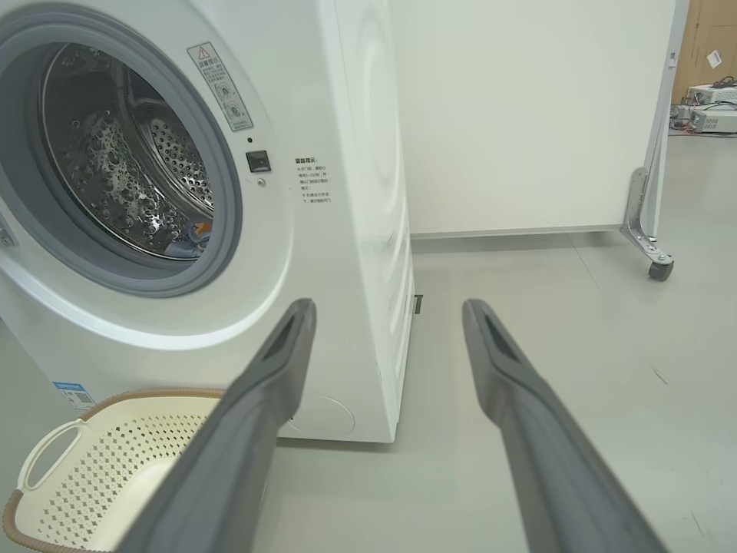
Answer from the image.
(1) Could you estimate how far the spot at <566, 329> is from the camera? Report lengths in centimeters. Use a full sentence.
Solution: The z-distance from the camera to the spot at <566, 329> is 76.8 cm.
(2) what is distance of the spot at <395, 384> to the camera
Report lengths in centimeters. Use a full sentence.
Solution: From the viewpoint of this photo, the spot at <395, 384> is 56.3 cm away.
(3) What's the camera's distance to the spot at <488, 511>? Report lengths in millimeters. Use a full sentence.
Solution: From the lens, the spot at <488, 511> is about 489 mm away.
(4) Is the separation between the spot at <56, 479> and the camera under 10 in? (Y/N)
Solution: N.
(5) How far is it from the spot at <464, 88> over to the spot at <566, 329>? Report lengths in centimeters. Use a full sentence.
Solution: Between the spot at <464, 88> and the spot at <566, 329>, the distance is 56.7 cm.
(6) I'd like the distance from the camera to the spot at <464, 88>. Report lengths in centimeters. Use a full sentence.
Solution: The spot at <464, 88> sits 84.4 cm from the camera.
